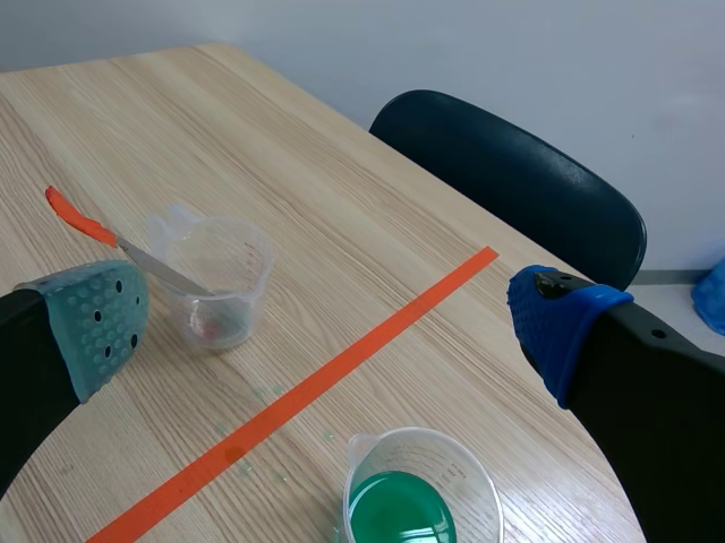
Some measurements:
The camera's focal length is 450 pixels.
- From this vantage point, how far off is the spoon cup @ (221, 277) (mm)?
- The spoon cup @ (221, 277) sits 445 mm from the camera.
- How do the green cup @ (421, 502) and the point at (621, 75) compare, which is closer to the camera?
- Comparing how far the green cup @ (421, 502) and the point at (621, 75) are from the camera, the nearer is the green cup @ (421, 502).
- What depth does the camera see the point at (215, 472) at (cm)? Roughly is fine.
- Relative to the camera, the point at (215, 472) sits at a depth of 32 cm.
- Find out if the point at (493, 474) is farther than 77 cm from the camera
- No.
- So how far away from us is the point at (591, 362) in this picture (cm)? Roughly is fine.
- The depth of the point at (591, 362) is 9 cm.
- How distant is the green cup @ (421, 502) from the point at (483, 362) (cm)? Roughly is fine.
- Taking depth into account, the point at (483, 362) and the green cup @ (421, 502) are 16 cm apart.
